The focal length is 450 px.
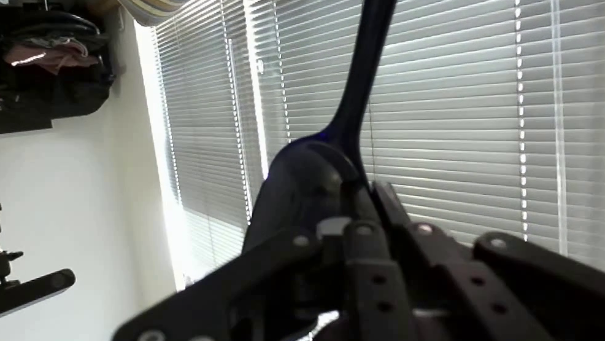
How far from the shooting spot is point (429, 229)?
13.0 centimetres

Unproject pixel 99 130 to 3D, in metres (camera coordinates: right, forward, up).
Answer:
(-1.178, 2.579, 0.232)

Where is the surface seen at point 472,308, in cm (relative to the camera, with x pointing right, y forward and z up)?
(3.3, 9.0, -2.7)

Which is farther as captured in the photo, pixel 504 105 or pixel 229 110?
pixel 229 110

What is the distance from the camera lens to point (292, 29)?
4.280 ft

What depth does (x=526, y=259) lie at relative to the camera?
115mm

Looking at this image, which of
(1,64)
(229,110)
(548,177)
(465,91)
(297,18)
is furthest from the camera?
(1,64)

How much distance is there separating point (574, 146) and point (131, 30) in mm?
1949

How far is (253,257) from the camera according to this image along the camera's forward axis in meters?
0.112

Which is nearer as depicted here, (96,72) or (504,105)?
(504,105)

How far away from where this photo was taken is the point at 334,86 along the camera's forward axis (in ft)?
4.041

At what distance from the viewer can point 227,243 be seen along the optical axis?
200.1 cm

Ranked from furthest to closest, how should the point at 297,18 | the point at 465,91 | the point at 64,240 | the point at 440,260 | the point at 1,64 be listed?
1. the point at 64,240
2. the point at 1,64
3. the point at 297,18
4. the point at 465,91
5. the point at 440,260

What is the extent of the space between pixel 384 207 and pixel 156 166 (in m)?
2.294

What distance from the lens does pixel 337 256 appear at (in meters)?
0.124

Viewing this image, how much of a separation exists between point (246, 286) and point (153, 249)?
2730 millimetres

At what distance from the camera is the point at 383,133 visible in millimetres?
1124

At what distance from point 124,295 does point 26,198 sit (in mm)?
834

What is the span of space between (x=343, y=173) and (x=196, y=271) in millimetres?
2342

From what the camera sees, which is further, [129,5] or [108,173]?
[108,173]

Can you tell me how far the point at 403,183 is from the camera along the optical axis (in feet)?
3.656

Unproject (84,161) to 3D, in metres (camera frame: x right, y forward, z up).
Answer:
(-1.255, 2.555, 0.053)

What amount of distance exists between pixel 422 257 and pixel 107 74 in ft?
8.419
